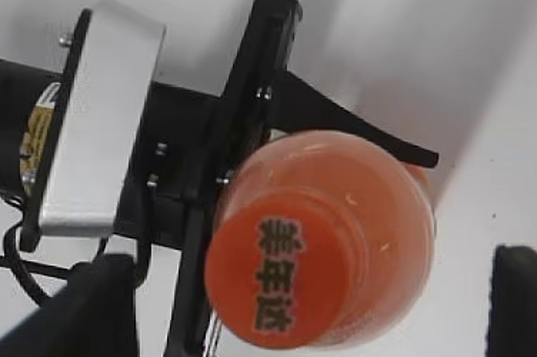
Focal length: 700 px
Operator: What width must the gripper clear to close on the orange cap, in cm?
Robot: About 2.9 cm.
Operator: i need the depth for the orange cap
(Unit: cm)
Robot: About 13.1 cm.
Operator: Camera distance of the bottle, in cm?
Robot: About 13.1 cm.
